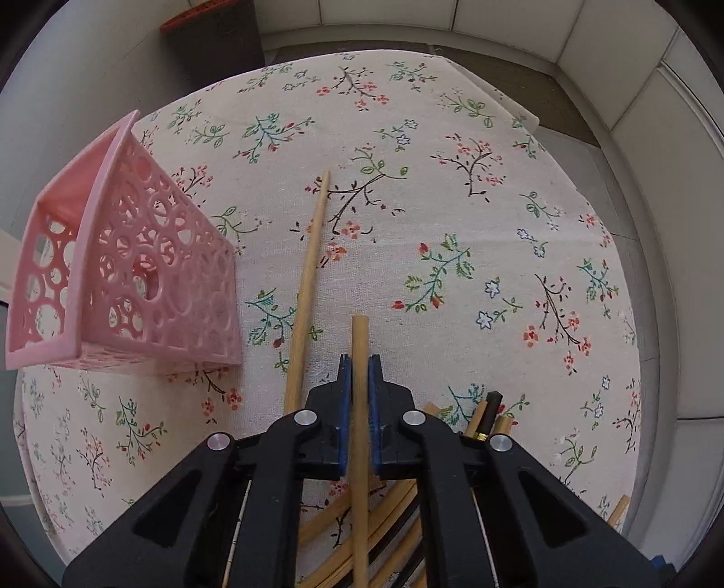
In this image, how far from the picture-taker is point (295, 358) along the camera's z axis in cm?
12.5

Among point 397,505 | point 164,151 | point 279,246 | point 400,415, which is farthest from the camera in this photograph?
point 164,151

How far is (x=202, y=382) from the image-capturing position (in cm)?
12.7

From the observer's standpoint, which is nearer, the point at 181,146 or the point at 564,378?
the point at 564,378

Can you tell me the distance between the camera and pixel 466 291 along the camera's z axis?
0.137 m

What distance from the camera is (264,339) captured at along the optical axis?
0.435ft

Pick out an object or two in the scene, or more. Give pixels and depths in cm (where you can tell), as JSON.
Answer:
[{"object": "orange lid", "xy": [197, 12]}, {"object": "round wooden chopstick", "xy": [359, 337], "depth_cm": 12.4}, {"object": "pink perforated basket", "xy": [121, 271], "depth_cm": 5.4}]

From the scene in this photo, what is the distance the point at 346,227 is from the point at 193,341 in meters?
0.096

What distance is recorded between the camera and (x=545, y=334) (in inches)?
5.08

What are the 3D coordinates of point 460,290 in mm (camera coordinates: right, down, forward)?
(51, -3, 137)

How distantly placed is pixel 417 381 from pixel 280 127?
7.11 inches

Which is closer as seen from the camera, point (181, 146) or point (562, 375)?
point (562, 375)

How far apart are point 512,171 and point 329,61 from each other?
0.570 ft

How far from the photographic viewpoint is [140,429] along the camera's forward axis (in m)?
0.117

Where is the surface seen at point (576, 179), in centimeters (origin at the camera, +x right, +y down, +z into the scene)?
(50.9, -27.6, 47.2)

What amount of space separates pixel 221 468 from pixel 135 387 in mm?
128

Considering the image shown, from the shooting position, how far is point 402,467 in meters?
0.063

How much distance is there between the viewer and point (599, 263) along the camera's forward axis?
140 millimetres
